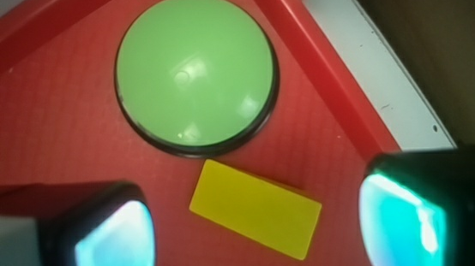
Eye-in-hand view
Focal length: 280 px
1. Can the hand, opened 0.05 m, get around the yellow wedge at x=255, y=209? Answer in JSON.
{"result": true}
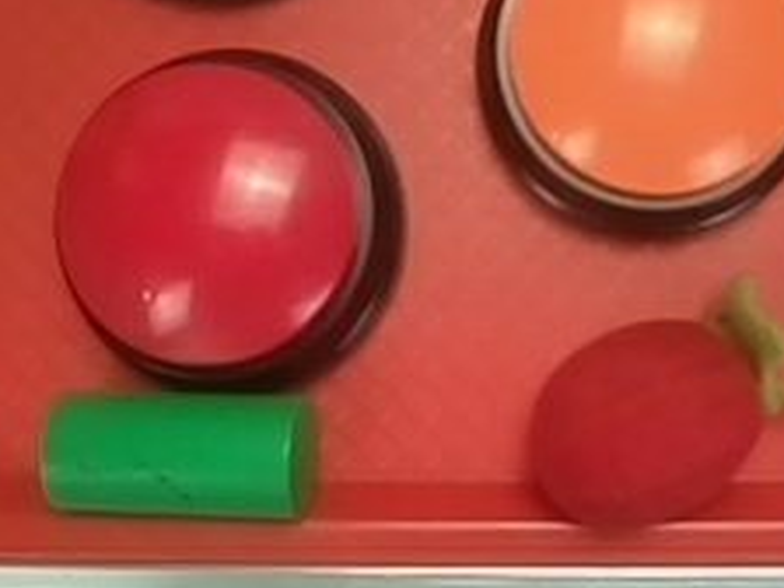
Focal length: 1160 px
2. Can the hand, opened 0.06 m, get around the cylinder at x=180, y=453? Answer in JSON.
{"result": true}
